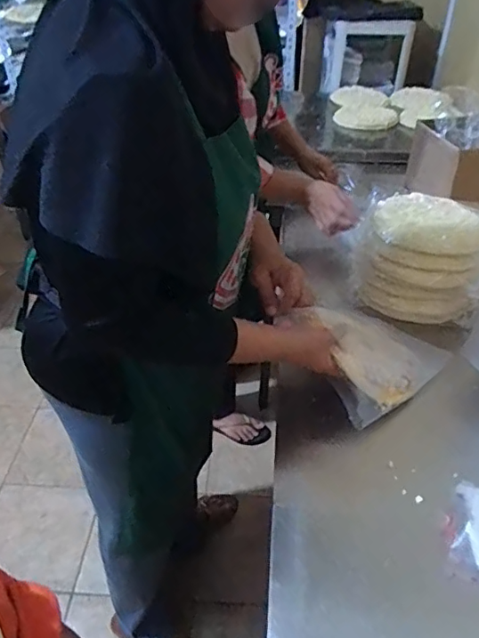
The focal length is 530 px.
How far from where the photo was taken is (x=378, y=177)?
4.511 ft

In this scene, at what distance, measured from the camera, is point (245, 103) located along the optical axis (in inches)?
39.34

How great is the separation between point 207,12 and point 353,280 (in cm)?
52.1

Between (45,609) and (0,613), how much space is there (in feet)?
0.137

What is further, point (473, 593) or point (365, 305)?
point (365, 305)

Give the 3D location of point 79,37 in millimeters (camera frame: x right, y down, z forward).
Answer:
(-149, -261, 492)

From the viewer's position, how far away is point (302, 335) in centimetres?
69.9

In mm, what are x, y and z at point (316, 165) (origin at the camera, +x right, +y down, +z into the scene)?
(192, -382, 1332)

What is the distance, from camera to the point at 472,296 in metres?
0.924

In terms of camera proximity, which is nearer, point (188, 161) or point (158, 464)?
point (188, 161)

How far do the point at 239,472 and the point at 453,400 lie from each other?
0.887 meters

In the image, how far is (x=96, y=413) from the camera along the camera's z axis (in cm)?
76.4

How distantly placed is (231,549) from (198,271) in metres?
0.970

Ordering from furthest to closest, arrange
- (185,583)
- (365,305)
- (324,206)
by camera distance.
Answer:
(185,583) > (324,206) > (365,305)

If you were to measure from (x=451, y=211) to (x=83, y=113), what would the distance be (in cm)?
67.1

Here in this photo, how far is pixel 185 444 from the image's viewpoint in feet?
2.879

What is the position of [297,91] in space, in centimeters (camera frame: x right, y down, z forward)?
(24.5, -95.9, 225.1)

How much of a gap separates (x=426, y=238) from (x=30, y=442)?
1.380 meters

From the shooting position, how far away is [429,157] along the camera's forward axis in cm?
122.1

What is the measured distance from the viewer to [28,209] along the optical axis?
0.551 meters

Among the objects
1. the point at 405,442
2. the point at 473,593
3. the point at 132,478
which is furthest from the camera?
the point at 132,478

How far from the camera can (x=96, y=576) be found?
1.320m

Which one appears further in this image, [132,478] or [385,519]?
[132,478]
